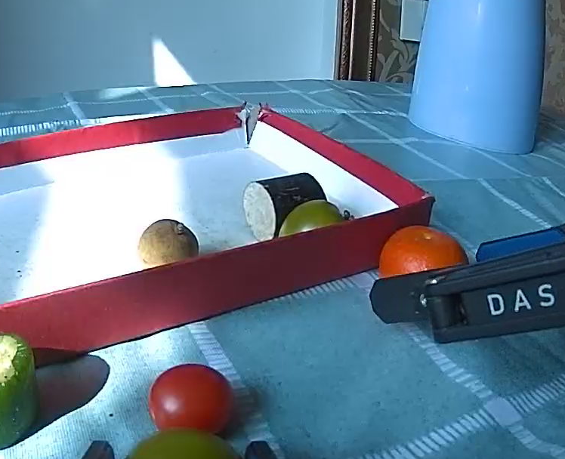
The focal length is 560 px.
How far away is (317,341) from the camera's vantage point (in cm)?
23.5

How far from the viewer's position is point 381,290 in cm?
23.6

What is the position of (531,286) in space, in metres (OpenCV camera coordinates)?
(0.077, 0.015, 0.161)

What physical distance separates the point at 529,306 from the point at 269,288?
0.123 metres

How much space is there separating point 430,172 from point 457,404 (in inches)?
11.18

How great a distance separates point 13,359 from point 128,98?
50.2cm

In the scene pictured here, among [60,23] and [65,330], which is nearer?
[65,330]

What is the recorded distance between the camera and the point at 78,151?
36.5 cm

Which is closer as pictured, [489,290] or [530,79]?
[489,290]

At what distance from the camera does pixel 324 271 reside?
0.270 metres

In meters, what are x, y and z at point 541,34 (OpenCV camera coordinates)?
(0.290, -0.220, 0.547)

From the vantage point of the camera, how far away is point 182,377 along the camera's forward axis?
174 millimetres

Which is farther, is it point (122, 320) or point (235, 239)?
point (235, 239)

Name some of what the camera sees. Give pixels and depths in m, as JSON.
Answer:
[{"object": "brown fruit", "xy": [169, 241], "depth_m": 0.253}, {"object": "red tray", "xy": [77, 308], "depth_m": 0.195}, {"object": "red cherry tomato", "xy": [192, 398], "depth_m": 0.170}]

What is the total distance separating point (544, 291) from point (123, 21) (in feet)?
3.633

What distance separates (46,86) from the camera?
3.623 ft

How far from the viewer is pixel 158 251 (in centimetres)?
25.2

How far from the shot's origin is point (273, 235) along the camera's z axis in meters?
0.297
